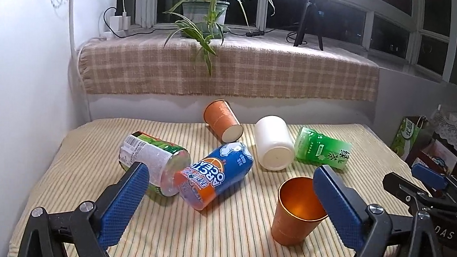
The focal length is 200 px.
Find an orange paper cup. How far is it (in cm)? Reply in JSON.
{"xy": [222, 119], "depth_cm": 42.4}
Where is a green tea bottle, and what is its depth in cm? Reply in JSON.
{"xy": [323, 152], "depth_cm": 35.7}
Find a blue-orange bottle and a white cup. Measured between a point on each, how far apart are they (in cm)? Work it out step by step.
Blue-orange bottle: pixel (215, 184), depth: about 26.5 cm
White cup: pixel (274, 147), depth: about 33.5 cm
Difference across the image: about 10.4 cm
Depth difference = 33.5 - 26.5 = 7.0 cm
Total distance = sqrt(difference across the image^2 + depth difference^2) = sqrt(10.4^2 + 7.0^2) = 12.5 cm
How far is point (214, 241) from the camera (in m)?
0.225
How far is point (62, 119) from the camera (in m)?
0.393
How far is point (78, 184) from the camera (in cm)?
26.3
